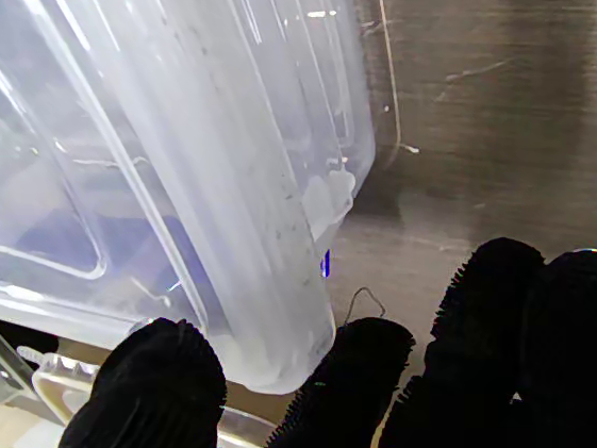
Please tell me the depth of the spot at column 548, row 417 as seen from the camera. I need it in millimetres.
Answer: approx. 98 mm
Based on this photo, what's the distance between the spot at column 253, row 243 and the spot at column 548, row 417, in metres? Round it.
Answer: approx. 0.06 m
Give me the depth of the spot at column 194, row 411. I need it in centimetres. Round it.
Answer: approx. 10 cm
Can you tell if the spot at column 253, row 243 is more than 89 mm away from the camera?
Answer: yes
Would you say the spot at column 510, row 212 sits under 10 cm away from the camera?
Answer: no
